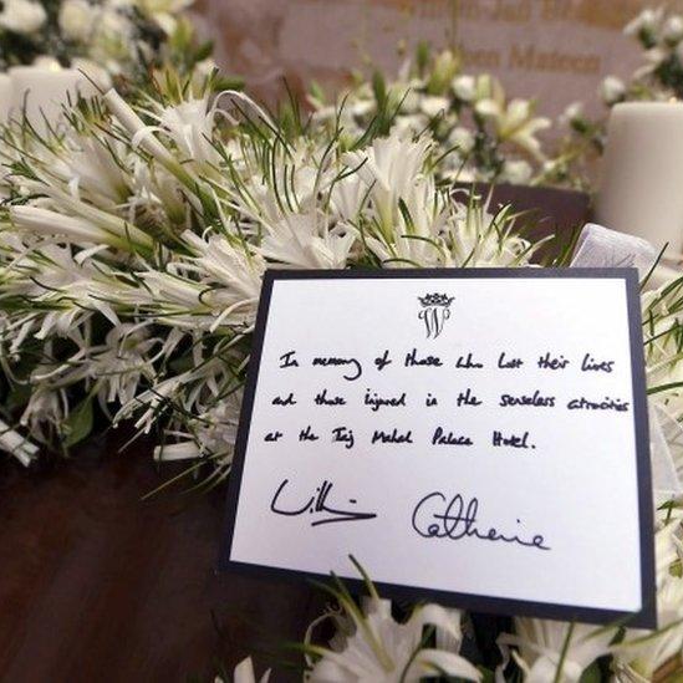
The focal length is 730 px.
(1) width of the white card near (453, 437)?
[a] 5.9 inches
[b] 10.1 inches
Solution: a
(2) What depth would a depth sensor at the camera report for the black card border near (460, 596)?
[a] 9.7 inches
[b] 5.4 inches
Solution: a
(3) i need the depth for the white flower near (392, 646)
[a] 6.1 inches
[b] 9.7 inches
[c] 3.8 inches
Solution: b
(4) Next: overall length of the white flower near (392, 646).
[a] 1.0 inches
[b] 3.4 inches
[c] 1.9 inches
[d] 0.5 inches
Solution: c
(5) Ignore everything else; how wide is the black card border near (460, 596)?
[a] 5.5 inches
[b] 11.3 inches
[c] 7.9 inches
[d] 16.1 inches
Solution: a
